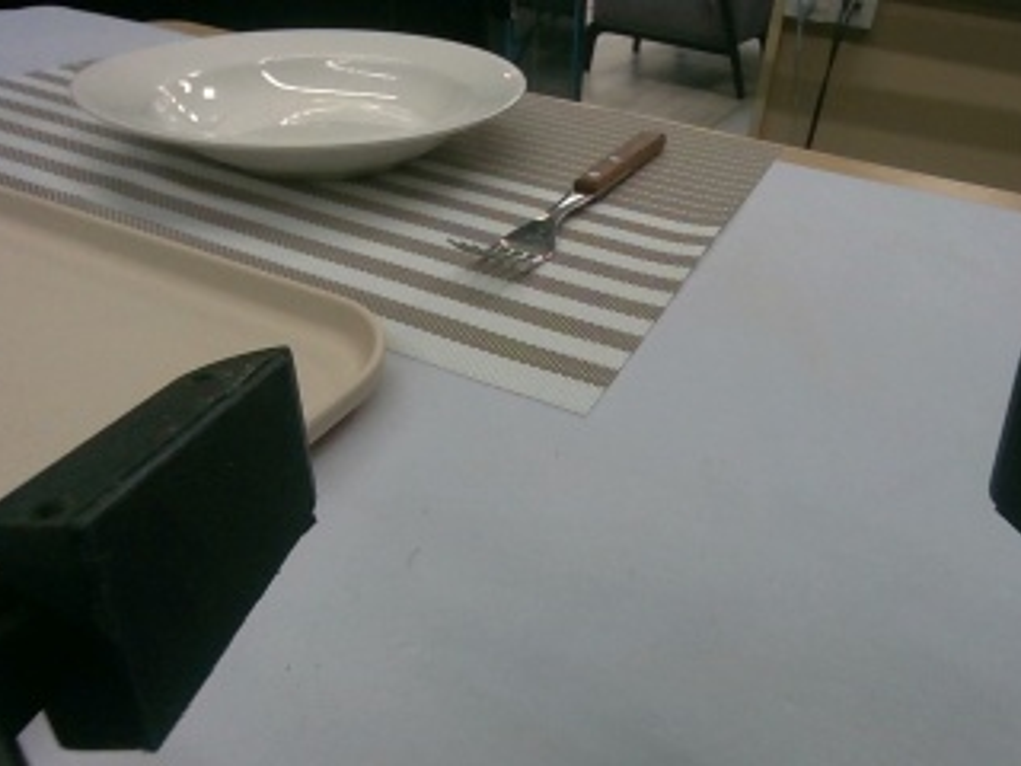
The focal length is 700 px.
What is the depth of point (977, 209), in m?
0.373
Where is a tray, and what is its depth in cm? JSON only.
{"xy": [78, 311], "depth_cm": 22.9}
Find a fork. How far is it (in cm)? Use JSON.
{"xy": [524, 247], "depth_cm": 29.6}
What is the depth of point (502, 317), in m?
0.251
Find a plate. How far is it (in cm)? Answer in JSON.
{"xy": [323, 103], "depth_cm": 40.5}
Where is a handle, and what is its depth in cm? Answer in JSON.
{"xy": [630, 157], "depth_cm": 36.8}
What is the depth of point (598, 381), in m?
0.225
